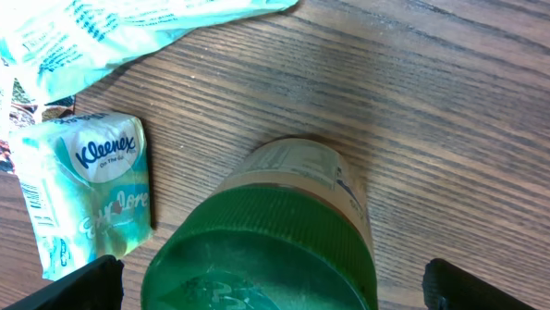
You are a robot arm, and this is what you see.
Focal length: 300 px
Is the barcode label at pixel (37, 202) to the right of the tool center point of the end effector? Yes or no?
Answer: no
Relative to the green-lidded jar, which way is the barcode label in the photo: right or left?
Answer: left
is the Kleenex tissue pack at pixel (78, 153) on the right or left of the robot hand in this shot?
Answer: left
